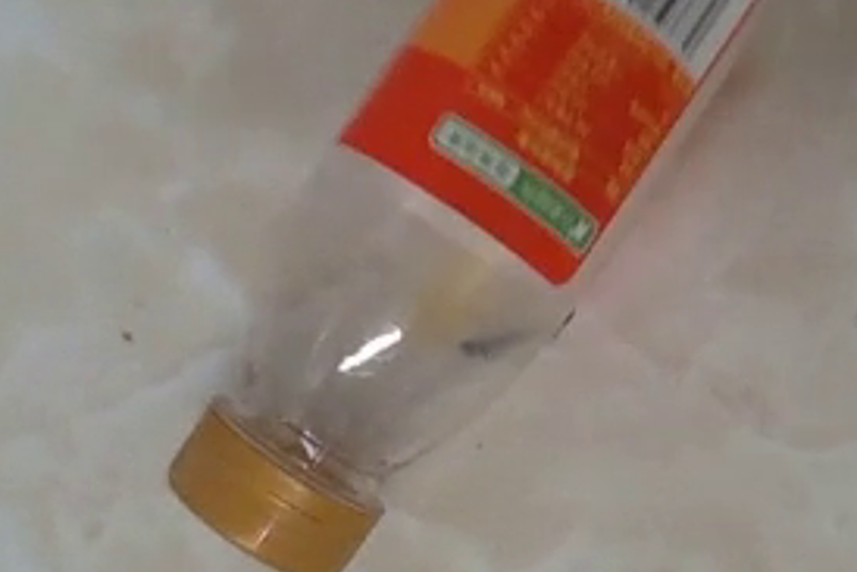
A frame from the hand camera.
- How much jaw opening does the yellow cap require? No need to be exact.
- 19 mm.
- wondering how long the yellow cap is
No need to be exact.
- 38 mm.
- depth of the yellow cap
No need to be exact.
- 224 mm.
